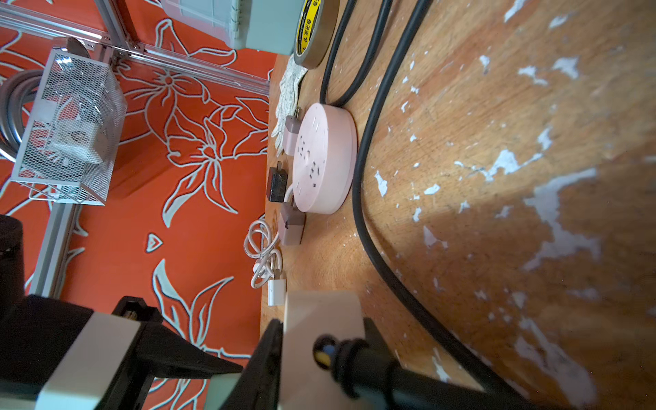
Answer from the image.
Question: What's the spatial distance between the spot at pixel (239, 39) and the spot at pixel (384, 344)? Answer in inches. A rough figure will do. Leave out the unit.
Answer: 18

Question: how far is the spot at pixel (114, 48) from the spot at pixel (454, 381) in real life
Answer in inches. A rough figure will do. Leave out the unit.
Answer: 36

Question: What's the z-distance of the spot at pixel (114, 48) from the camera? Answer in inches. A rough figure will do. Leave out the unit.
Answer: 24

